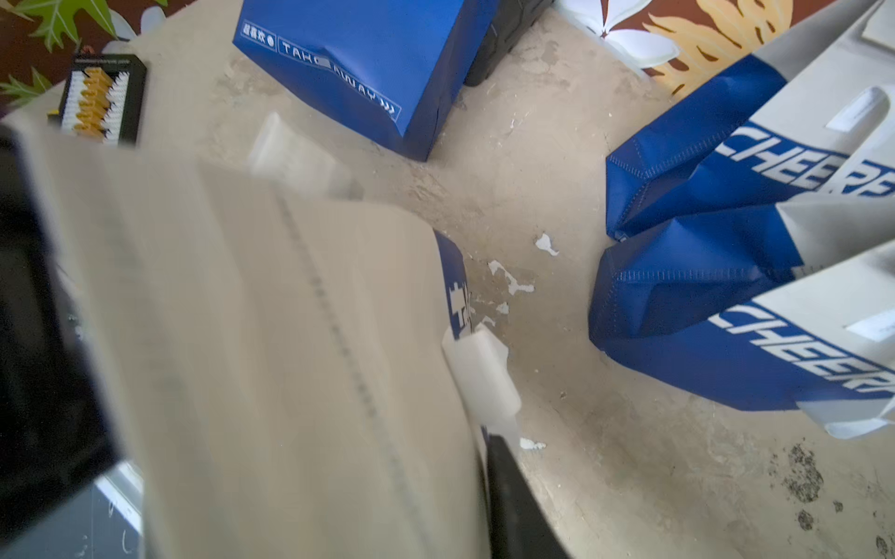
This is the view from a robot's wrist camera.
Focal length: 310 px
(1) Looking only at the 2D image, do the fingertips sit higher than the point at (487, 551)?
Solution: Yes.
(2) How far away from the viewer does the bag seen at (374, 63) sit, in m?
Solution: It's about 0.283 m away.
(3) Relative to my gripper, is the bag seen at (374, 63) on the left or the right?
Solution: Easy: left.
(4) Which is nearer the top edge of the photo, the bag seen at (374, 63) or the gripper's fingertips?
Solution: The bag seen at (374, 63) is closer to the top edge than the gripper's fingertips.
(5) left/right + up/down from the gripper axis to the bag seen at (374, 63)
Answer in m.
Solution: The gripper should go 0.067 m left and 0.124 m up.
